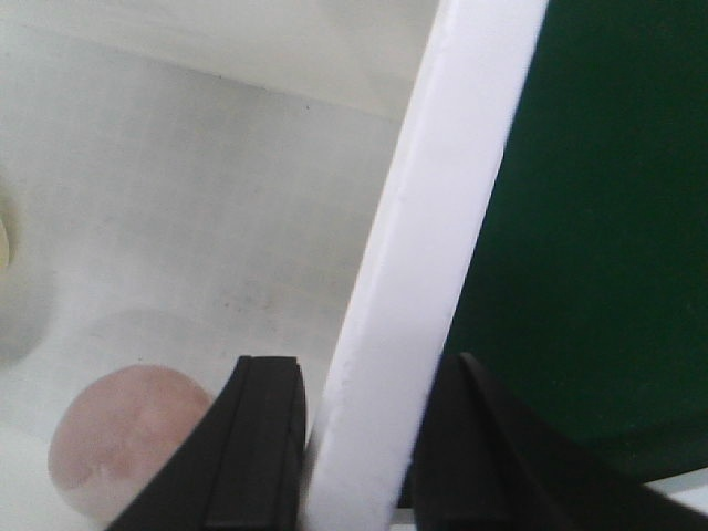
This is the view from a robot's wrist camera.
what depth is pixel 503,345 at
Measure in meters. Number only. 0.340
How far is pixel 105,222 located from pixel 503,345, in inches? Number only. 10.1
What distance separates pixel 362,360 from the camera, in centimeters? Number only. 9.1
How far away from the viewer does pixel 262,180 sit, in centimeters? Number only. 32.8
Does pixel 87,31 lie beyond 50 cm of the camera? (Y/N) N
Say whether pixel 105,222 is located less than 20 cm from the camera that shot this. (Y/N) N
